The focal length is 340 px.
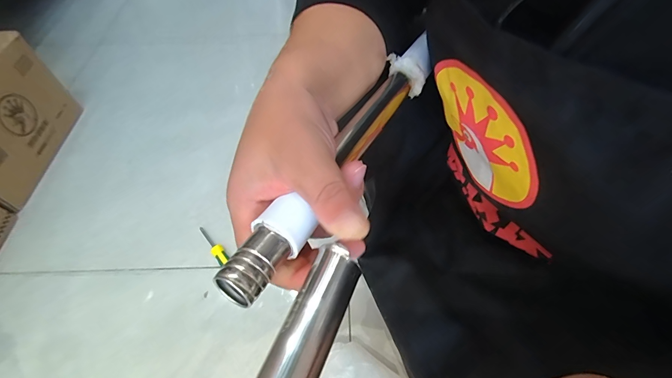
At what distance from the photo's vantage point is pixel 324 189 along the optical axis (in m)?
0.152

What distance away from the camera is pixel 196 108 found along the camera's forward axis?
3.127 ft

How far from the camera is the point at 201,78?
1070mm

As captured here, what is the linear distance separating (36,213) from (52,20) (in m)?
0.818

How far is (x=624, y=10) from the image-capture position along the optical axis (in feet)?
0.361

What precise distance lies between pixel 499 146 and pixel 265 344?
0.523 m

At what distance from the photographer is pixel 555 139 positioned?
0.530 feet

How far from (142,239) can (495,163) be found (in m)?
0.698

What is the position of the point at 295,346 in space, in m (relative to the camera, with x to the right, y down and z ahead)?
(-0.016, 0.060, 0.128)

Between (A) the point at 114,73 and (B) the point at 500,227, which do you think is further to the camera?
(A) the point at 114,73

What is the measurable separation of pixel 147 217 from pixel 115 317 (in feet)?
0.664

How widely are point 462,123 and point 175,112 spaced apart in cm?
88.2

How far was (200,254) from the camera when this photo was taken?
67.8cm

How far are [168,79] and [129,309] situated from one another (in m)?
0.711

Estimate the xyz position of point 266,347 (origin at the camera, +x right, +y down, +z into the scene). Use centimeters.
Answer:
(-12.0, 27.4, 58.0)

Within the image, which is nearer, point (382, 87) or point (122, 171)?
point (382, 87)

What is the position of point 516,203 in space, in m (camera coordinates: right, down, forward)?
(0.133, 0.011, 0.247)

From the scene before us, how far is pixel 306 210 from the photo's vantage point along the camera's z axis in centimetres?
16.5

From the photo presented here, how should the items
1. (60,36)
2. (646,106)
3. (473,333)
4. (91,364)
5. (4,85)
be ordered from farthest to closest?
1. (60,36)
2. (4,85)
3. (91,364)
4. (473,333)
5. (646,106)

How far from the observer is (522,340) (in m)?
0.272

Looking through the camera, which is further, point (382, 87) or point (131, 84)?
point (131, 84)

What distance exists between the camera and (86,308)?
61.5 cm

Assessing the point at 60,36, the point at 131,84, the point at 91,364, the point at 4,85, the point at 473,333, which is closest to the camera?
the point at 473,333
